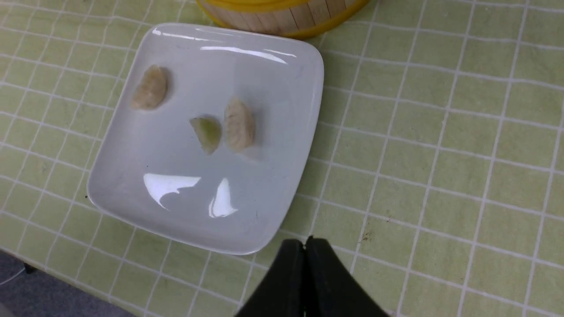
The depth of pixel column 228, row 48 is 17.9 inches.
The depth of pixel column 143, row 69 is 18.6 inches.
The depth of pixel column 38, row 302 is 51.3 inches.
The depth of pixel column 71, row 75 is 20.4 inches.
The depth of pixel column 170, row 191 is 17.0 inches.
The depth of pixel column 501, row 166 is 14.0 inches.
